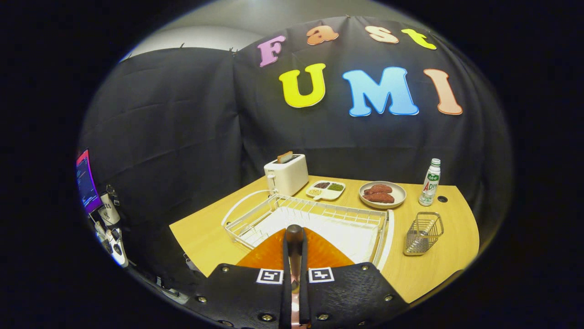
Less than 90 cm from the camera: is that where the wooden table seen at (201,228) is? Yes
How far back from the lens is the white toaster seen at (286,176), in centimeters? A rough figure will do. ~63 cm
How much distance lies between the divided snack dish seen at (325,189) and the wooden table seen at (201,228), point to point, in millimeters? ~561 mm
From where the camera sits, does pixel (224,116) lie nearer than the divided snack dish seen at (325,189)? No
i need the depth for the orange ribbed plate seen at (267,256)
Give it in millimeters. ~90 mm
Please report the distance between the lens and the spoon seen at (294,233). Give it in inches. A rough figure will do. ~4 in
